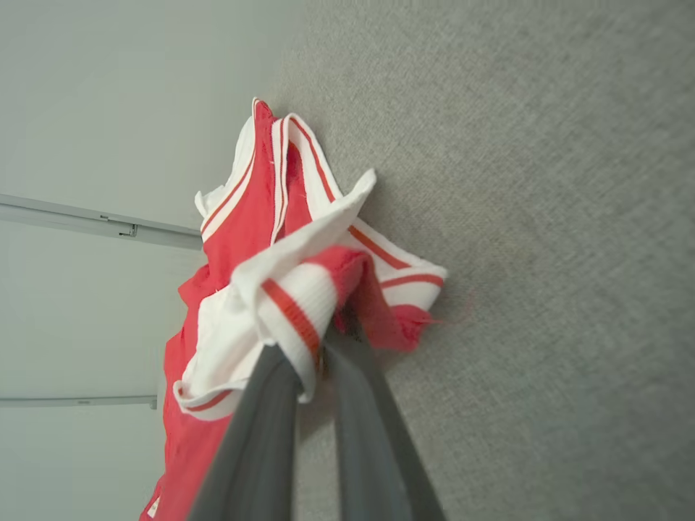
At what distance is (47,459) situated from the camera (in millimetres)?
1102

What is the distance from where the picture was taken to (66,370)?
1027mm

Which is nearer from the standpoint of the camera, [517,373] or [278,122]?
[517,373]

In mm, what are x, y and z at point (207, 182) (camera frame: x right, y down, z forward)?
(-285, -160, 702)

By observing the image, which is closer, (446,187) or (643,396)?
(643,396)

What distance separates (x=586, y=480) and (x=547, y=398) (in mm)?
21

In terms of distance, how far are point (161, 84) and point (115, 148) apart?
0.494 feet

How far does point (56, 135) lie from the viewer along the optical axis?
1.770 ft

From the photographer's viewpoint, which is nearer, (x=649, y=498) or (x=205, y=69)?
(x=649, y=498)

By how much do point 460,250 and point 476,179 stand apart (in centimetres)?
2.3

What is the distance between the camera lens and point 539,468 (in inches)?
4.03

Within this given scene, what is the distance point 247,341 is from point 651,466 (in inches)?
4.37

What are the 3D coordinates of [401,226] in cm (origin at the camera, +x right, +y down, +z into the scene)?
(2.1, -1.3, 14.2)

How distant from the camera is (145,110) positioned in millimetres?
563

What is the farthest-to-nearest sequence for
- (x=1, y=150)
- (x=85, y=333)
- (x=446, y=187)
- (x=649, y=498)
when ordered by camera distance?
(x=85, y=333)
(x=1, y=150)
(x=446, y=187)
(x=649, y=498)

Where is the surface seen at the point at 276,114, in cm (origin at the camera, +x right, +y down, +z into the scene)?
(-5.2, -10.6, 25.5)

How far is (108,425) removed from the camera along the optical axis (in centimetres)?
124.9

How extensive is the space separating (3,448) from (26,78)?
4.077 ft

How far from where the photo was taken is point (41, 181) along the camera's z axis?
1.927 feet

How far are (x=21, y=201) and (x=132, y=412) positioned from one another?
40.59 inches

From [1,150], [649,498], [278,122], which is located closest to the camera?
[649,498]

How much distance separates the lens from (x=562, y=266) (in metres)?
0.100

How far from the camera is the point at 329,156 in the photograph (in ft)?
0.610
